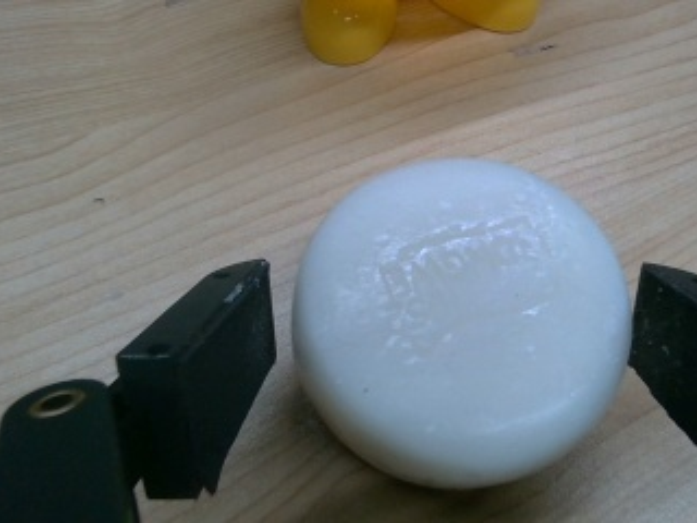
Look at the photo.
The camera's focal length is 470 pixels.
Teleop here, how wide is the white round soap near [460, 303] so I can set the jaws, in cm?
Roughly 5.7 cm.

